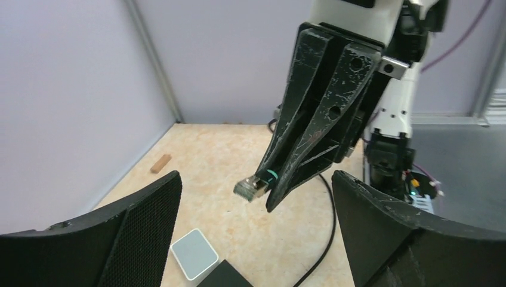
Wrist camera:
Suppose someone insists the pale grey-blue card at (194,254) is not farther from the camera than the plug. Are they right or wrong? wrong
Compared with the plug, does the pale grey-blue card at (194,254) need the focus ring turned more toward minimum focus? no
